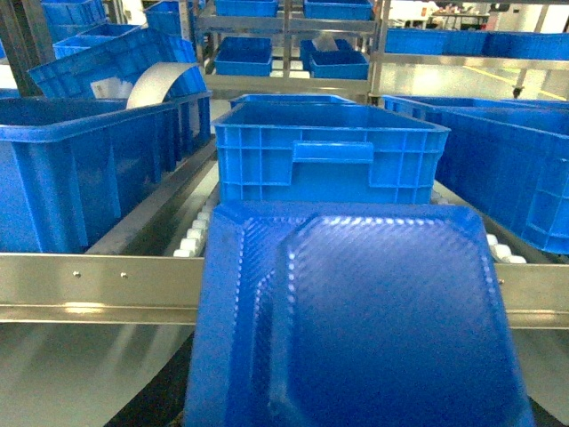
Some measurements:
the point at <87, 108> ↔ the point at <123, 204> distance (millimeters):
370
measured distance the point at <515, 165> to the point at <552, 138> (millimeters):
84
viewer distance to the point at <52, 237> (millimeters):
426
which farther the point at <552, 138> or the point at <123, 204>:
point at <123, 204>
